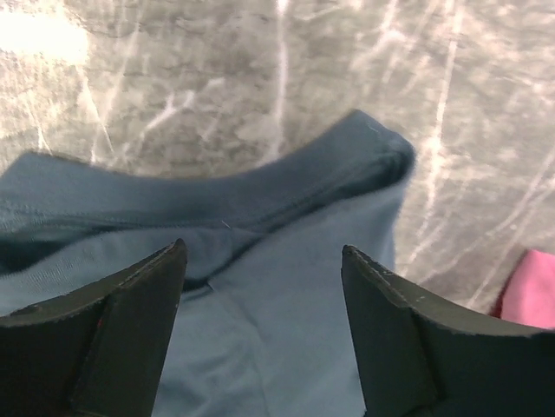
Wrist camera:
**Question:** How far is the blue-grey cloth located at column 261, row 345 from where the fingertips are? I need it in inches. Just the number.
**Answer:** 4.0

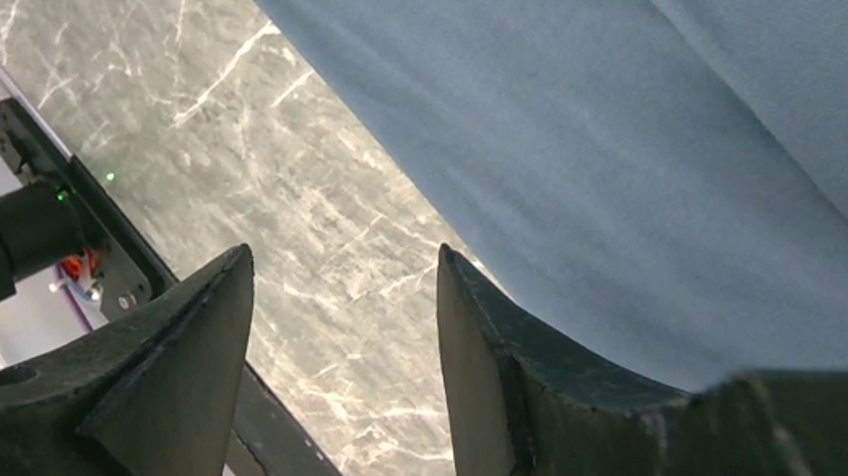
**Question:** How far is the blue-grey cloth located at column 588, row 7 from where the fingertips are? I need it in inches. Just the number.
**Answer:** 4.6

